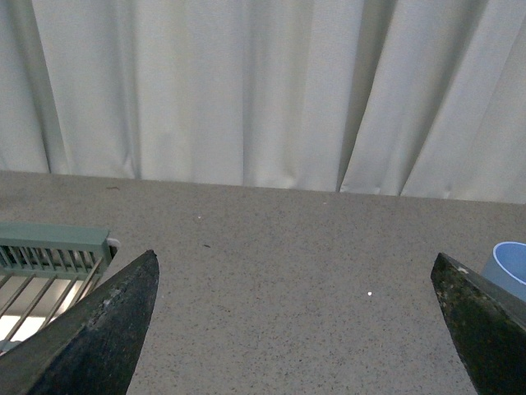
Report the horizontal and vertical correction that brings the gripper in line with the blue cup. [inches] Digits only. Positive means left and up. -10.0, -7.0
How far does the hand have to reach forward to get level with the blue cup (inches)? Digits only. 7.7
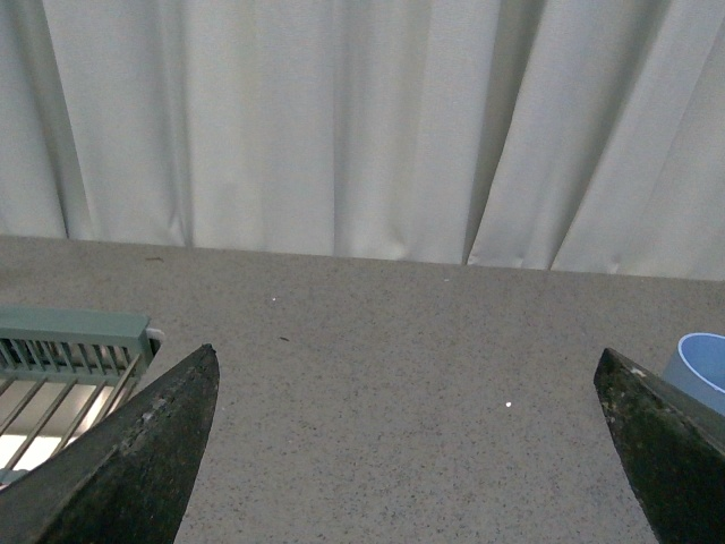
Report the horizontal and vertical correction that brings the gripper in line with the blue cup. [inches] Digits only. Positive means left and up. -10.0, -7.1
How far does the hand have to reach forward to get level with the blue cup (inches)? Digits only. 7.4
